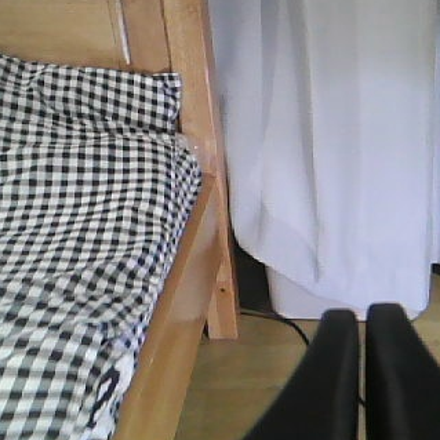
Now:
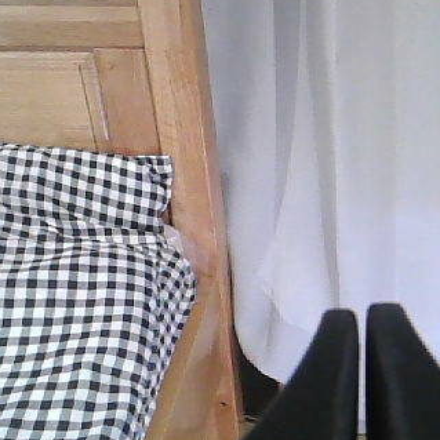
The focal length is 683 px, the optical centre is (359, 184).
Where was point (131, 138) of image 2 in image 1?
[148, 60]
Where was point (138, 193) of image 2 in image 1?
[154, 103]
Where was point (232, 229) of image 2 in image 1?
[228, 141]
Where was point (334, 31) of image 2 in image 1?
out of view
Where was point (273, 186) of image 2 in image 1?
[261, 105]
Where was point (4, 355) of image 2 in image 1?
[67, 200]
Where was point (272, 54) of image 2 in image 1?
out of view
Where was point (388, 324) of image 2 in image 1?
on the gripper
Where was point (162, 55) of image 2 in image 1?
out of view
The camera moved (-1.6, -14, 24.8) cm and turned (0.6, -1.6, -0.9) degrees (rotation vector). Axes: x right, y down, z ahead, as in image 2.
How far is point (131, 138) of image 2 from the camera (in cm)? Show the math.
In image 1: (148, 60)
Lens distortion: small
Without the rotation = (148, 60) rotated by (-0.6, 1.6, 0.9) degrees = (171, 65)
Parallax in y = 65 − 138 = -73 px
Pixels from centre = 65 − 184 = -119 px
Depth = (focal length × move down − pixels from centre × move ahead) ÷ parallax = (683 × (-14) − (-119) × 24.8) ÷ (-73) = (-9562 − (-2951.2)) ÷ (-73) = -6610.8 ÷ (-73) = 90.6 cm
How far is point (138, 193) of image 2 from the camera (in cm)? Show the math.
In image 1: (154, 103)
Lens distortion: small
Without the rotation = (154, 103) rotated by (-0.6, 1.6, 0.9) degrees = (176, 108)
Parallax in y = 108 − 193 = -85 px
Pixels from centre = 108 − 184 = -76 px
Depth = (focal length × move down − pixels from centre × move ahead) ÷ parallax = (683 × (-14) − (-76) × 24.8) ÷ (-85) = (-9562 − (-1884.8)) ÷ (-85) = -7677.2 ÷ (-85) = 90.3 cm
